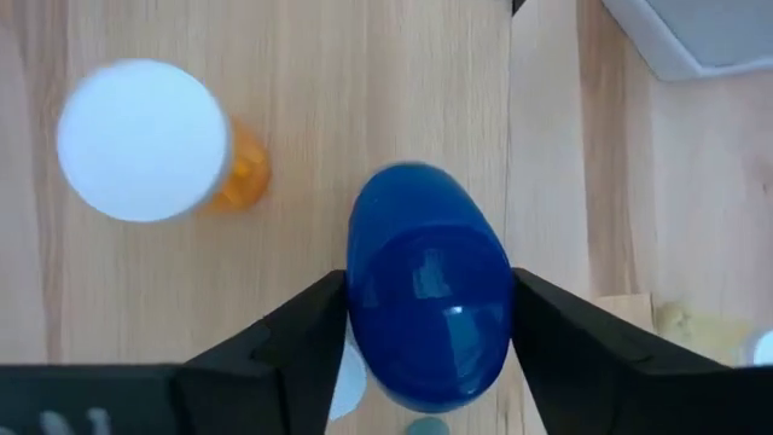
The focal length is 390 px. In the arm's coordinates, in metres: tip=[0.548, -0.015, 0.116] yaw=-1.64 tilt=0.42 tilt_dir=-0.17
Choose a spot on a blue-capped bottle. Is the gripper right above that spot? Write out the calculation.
Blue-capped bottle: at (429, 296)
Where the gripper would land: (428, 286)
Gap right in the picture: about -0.003 m
Gap up in the picture: about 0.000 m
Picture right, in the arm's axes = (cos(yaw), sin(yaw)) = (cos(-1.64), sin(-1.64)) = (-0.069, -0.998)
Picture up, in the arm's axes = (-sin(yaw), cos(yaw)) = (0.998, -0.069)
Move = gap right * picture right + gap up * picture up = -0.003 * (-0.069, -0.998) + 0.000 * (0.998, -0.069) = (0.000, 0.003) m
Target = tip + move = (0.548, -0.015) + (0.000, 0.003) = (0.548, -0.012) m
Distance to move = sqrt(0.000^2 + 0.003^2) = 0.003 m
Lined up (within 0.02 m)? 0.003 < 0.02, so yes
